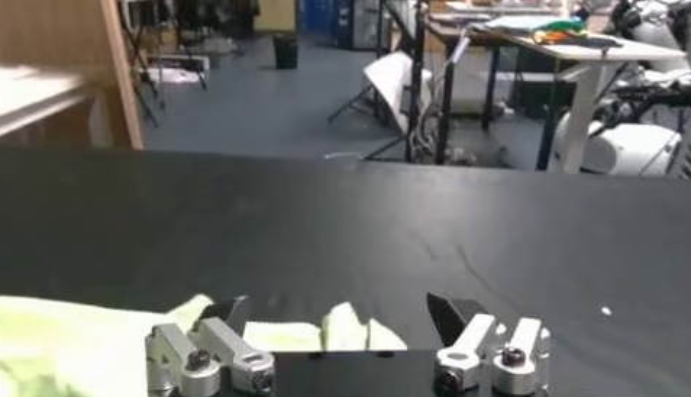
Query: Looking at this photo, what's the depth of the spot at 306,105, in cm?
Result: 384.9 cm
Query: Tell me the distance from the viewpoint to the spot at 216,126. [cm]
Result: 335.6 cm
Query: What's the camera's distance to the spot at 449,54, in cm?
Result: 216.1 cm
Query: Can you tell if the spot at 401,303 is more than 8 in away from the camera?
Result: yep
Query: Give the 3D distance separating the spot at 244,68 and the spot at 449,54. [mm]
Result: 3460 mm
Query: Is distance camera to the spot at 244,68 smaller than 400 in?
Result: yep
